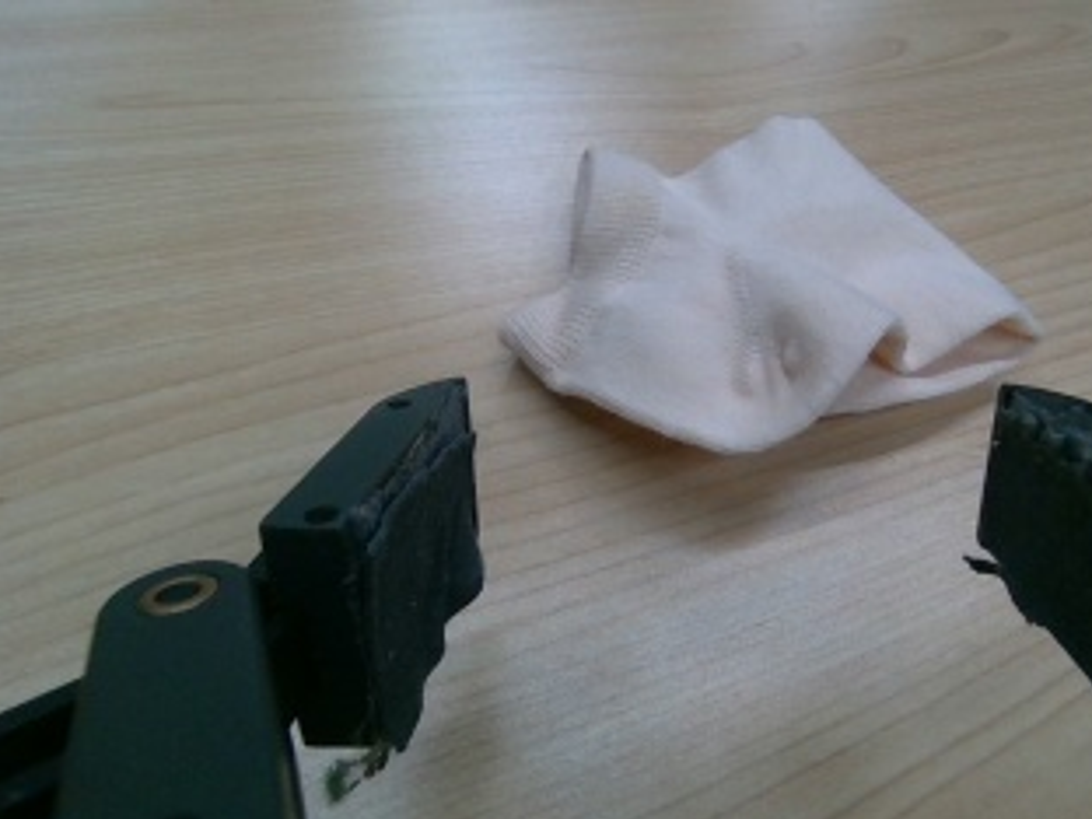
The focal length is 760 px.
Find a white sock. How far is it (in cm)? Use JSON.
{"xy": [771, 306], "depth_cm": 14.6}
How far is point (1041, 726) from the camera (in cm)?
12.8
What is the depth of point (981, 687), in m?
0.131
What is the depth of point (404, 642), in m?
0.074
